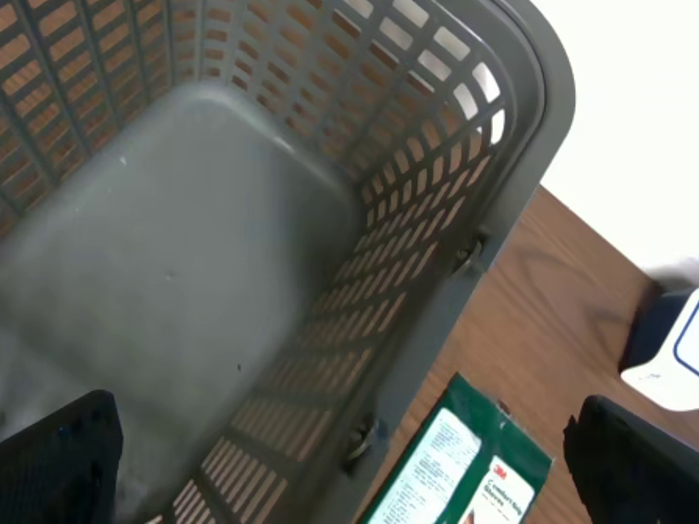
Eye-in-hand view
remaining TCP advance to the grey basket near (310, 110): 16.0 inches
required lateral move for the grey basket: left
